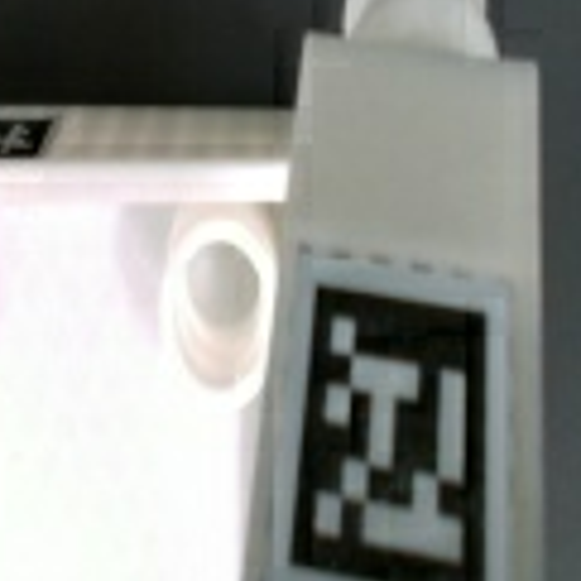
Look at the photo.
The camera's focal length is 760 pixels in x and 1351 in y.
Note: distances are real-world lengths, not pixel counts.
Input: How much is the distance from the point at column 549, row 535 to the point at column 530, row 194? Use a full sentence.
Output: The direct distance between the point at column 549, row 535 and the point at column 530, row 194 works out to 19.9 cm.
Input: I'd like the distance from the camera to the point at column 50, row 232. Use a full sentence.
Output: The picture puts the point at column 50, row 232 at a depth of 22.5 cm.
Input: Give me the depth of the point at column 36, row 314. Use a full sentence.
Output: The picture puts the point at column 36, row 314 at a depth of 23.1 cm.
